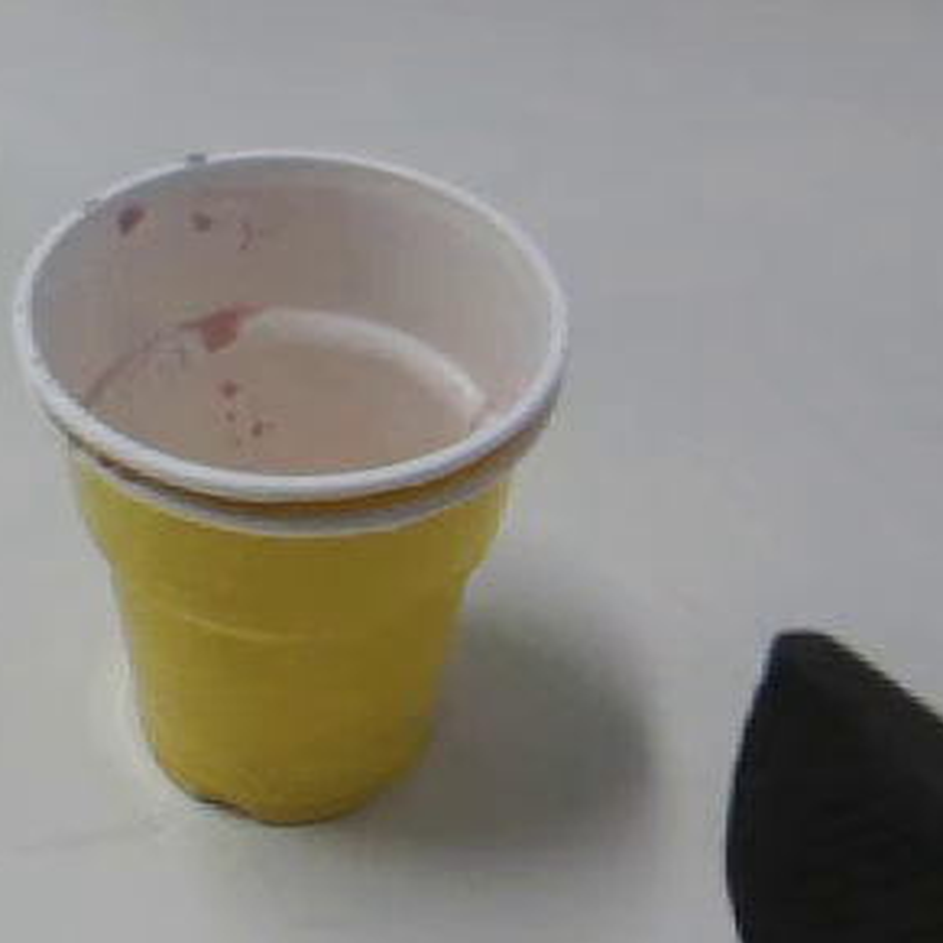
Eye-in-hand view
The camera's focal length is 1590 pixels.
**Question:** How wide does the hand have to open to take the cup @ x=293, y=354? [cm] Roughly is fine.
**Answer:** 6

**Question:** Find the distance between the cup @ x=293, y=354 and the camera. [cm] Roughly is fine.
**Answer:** 25

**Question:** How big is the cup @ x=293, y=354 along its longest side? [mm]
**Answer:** 91

